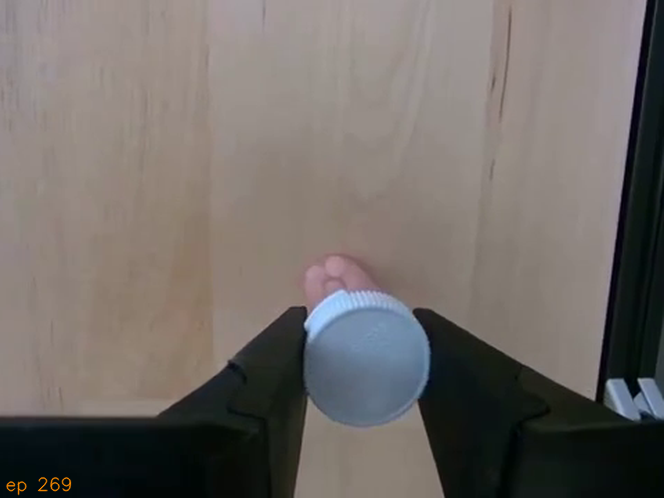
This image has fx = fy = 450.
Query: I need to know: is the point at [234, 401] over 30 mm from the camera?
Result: yes
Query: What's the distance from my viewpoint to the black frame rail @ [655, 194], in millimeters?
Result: roughly 160 mm
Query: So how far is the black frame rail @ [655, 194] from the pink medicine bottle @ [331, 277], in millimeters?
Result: roughly 120 mm
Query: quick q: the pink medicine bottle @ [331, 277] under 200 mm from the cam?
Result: yes
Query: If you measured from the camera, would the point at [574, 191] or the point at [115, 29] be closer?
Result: the point at [115, 29]
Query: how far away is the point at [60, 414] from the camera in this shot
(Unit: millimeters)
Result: roughly 146 mm
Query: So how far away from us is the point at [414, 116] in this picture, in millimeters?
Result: roughly 145 mm
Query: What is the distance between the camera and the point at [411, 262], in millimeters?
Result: roughly 152 mm
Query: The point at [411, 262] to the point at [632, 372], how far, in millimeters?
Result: roughly 99 mm
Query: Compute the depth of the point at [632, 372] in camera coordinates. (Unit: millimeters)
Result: roughly 170 mm
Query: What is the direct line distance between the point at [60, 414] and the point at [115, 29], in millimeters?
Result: roughly 123 mm
